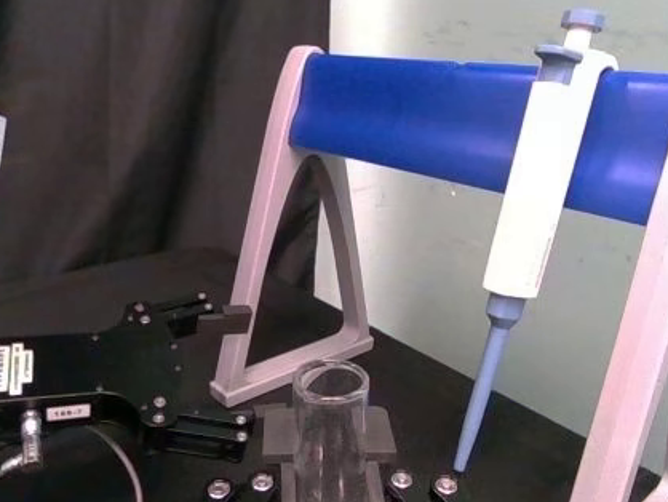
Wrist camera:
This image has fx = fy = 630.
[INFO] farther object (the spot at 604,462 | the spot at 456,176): The spot at 456,176.
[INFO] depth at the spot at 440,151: 37.7 cm.
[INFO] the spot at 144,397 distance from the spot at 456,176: 21.1 cm.
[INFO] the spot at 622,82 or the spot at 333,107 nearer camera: The spot at 622,82.
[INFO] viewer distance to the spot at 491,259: 31.5 cm.
